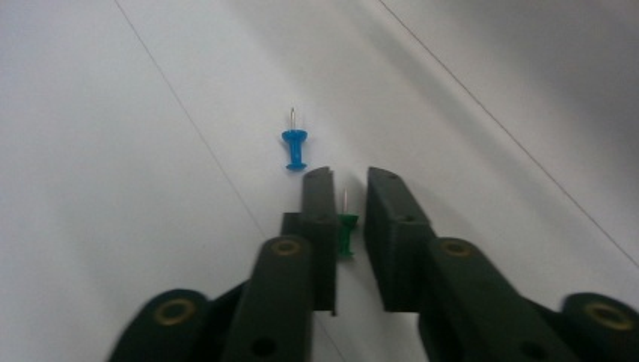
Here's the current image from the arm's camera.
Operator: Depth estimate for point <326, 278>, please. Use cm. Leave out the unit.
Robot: 7.4
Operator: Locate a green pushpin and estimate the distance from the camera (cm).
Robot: <347, 230>, 9.4 centimeters
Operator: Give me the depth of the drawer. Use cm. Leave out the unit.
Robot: Not in this picture.
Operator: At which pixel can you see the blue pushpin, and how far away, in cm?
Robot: <294, 148>, 11.4 centimeters
